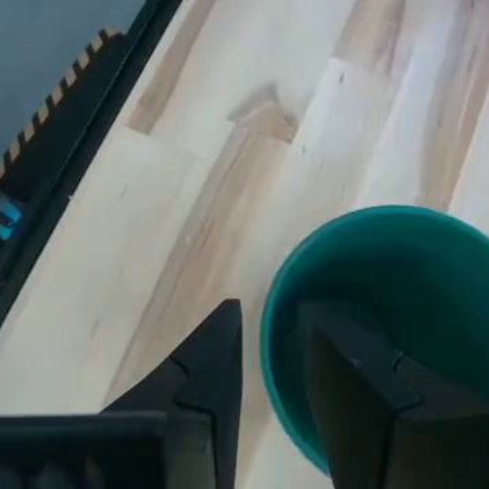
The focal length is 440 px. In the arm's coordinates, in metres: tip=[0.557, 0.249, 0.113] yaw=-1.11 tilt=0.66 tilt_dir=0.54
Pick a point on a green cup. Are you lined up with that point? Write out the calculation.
Green cup: pixel (462, 306)
Going straight down, the gripper lands at: (273, 348)
Error right in the picture ≈ 0.059 m
Error up in the picture ≈ 0.008 m
Picture right, in the arm's axes = (cos(yaw), sin(yaw)) = (cos(-1.11), sin(-1.11)) = (0.445, -0.896)
Picture up, in the arm's axes = (-sin(yaw), cos(yaw)) = (0.896, 0.445)
Move = error right * picture right + error up * picture up = 0.059 * (0.445, -0.896) + 0.008 * (0.896, 0.445) = (0.033, -0.049) m
Target = tip + move = (0.557, 0.249) + (0.033, -0.049) = (0.590, 0.200) m
Distance to move = sqrt(0.033^2 + (-0.049)^2) = 0.059 m
Lined up (within 0.02 m)? 0.059 >= 0.02, so no
